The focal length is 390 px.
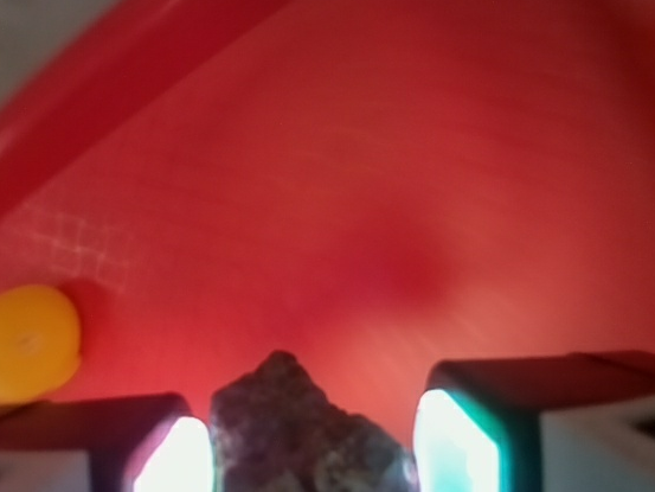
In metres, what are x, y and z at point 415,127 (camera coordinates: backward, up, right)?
(-0.093, 0.028, 0.021)

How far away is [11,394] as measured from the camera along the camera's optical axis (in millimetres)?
93

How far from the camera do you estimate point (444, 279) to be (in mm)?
97

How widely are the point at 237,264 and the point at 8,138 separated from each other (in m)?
0.076

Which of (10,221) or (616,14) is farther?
(10,221)

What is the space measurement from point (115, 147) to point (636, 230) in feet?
0.437

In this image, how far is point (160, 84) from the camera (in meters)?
0.099

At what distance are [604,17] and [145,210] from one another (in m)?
0.123

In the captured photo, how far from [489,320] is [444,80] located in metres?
0.059

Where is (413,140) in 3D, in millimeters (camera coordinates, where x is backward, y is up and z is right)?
(-93, 25, 20)

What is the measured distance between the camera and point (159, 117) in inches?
3.92

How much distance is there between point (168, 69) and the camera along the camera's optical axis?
9.8 centimetres

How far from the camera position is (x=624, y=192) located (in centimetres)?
9.0

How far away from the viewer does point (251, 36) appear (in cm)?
9.5

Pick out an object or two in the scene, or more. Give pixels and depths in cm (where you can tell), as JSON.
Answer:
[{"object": "yellow rubber duck", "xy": [18, 342], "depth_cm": 9.2}, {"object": "red tray", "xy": [425, 152], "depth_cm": 9.4}, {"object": "rock", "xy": [307, 459]}]

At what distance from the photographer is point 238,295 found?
0.339 ft
